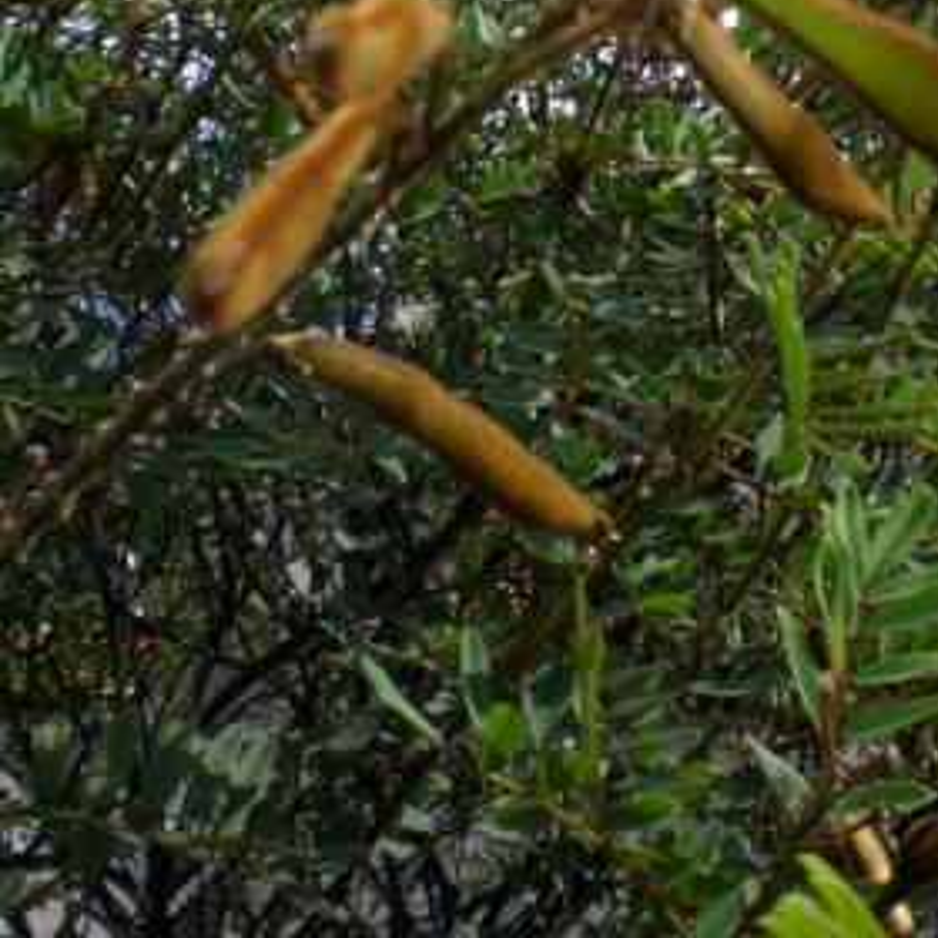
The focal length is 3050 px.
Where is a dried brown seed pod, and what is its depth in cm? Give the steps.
Pixel: (450, 433)
Opposite edges: (286, 336), (597, 527)
Size in the image = sqrt((597 - 286)^2 + (527 - 336)^2) = 365 px
Real size ≈ 5.8 cm
Distance = focal length * real size / size in the image = 3050 * 5.8 / 365 = 48.5 cm
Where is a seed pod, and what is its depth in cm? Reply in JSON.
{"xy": [906, 75], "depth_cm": 46.2}
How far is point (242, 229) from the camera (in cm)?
40.2
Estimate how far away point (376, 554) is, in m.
0.827
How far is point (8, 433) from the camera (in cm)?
72.5
